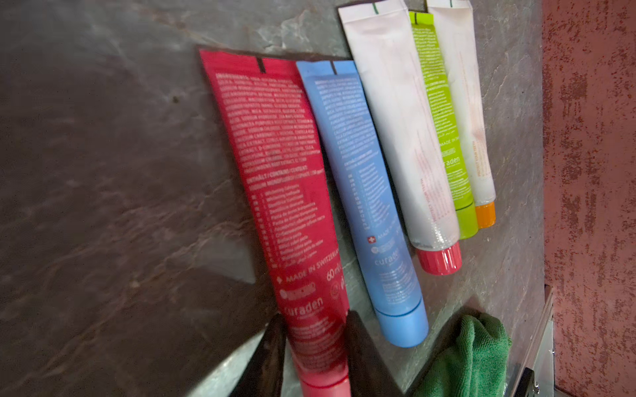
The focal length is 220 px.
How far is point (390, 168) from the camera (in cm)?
13.7
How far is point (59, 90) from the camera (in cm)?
6.2
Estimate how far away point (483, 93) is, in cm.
23.6
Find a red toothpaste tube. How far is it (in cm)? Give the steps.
Position in the image: (275, 172)
Opposite edges: (256, 228), (331, 206)
Span in the image = sqrt((331 - 256)^2 + (228 - 206)^2) = 78 px
Actual span ≈ 3.3 cm
Depth = focal length * actual span / span in the image = 220 * 3.3 / 78 = 9.3 cm
